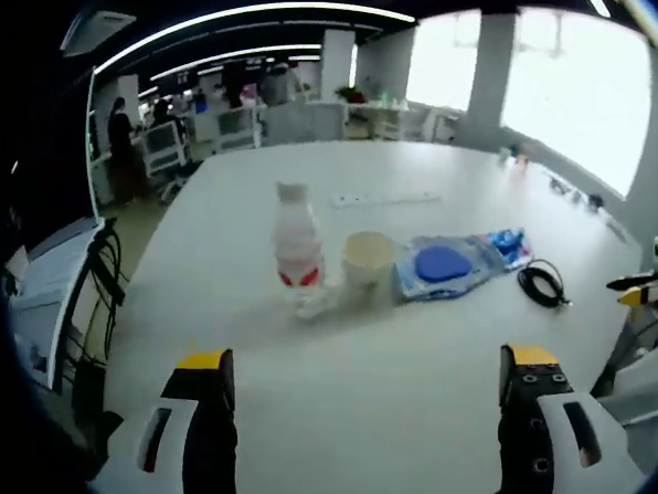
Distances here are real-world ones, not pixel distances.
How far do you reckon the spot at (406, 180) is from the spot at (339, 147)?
39.5 centimetres
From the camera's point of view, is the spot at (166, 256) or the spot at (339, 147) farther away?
the spot at (339, 147)
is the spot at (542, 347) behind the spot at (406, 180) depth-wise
no
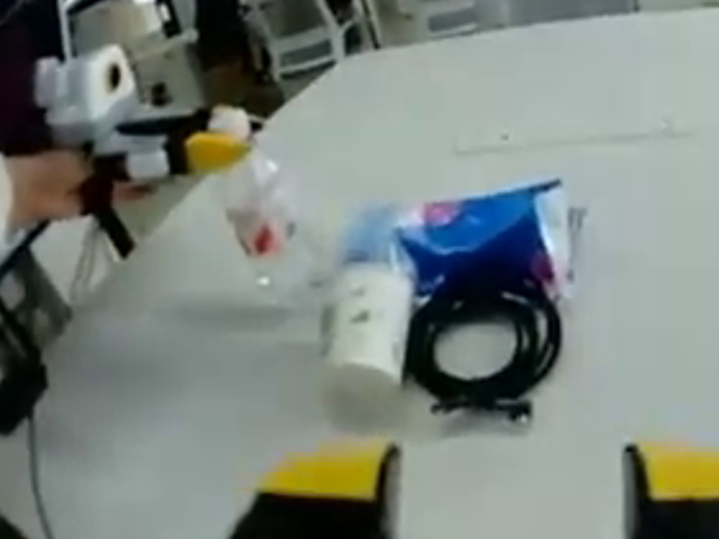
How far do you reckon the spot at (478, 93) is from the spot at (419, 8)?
207.4 centimetres
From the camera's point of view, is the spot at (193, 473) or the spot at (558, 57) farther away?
the spot at (558, 57)
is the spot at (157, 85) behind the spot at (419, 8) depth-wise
yes
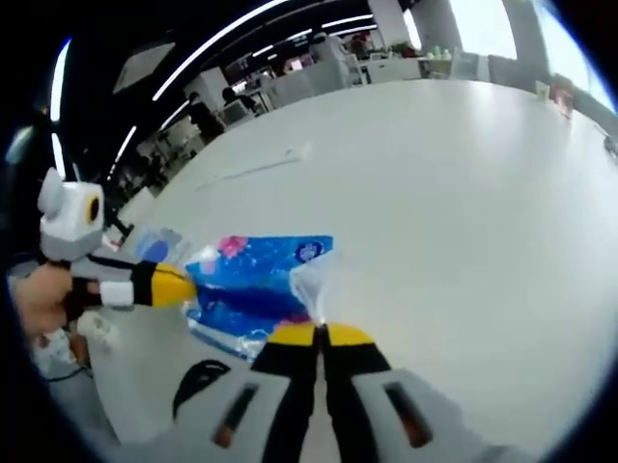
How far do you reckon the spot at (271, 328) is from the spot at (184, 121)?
610.3 centimetres
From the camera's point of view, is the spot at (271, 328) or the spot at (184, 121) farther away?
the spot at (184, 121)
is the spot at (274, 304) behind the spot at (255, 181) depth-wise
no
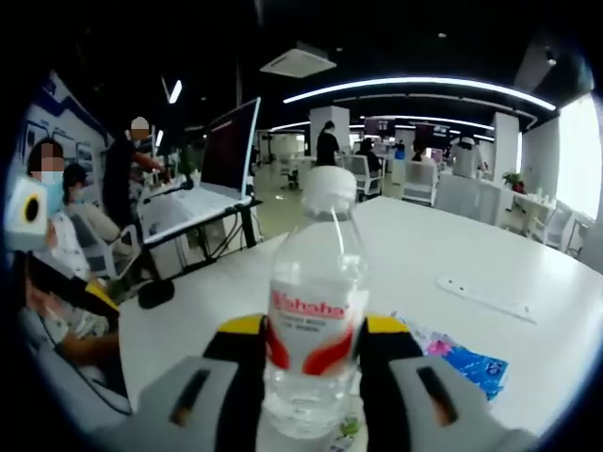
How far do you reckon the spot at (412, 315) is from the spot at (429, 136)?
320.8 centimetres
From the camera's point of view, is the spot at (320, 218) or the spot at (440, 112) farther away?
the spot at (440, 112)
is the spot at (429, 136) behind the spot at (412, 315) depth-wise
yes
